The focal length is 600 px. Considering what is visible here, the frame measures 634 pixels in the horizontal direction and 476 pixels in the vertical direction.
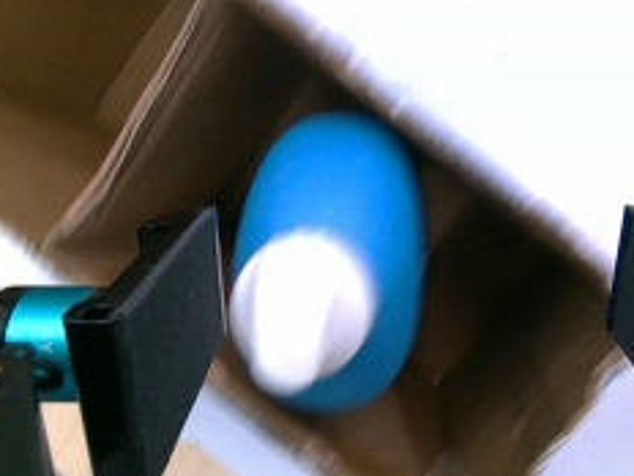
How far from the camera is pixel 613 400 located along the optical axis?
0.315 m

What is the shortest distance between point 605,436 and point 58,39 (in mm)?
343

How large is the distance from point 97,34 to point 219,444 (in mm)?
236

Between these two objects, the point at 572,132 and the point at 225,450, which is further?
the point at 225,450

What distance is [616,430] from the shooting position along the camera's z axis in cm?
31.6

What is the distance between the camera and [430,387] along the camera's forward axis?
312 mm

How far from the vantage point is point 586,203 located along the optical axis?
1.020 ft

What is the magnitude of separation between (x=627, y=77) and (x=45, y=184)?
28.4 centimetres

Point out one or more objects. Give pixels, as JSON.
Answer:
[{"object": "bottle", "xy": [353, 209]}]

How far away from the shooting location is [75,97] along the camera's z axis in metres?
0.312

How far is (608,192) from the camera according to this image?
0.308 meters

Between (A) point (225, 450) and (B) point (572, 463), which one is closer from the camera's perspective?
(B) point (572, 463)

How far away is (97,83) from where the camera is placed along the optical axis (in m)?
0.318

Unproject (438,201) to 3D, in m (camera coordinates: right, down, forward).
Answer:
(0.066, -0.020, 0.316)

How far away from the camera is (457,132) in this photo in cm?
32.1

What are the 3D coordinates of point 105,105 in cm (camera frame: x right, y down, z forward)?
(-11.4, -7.2, 33.2)

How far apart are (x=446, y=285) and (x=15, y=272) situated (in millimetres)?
261
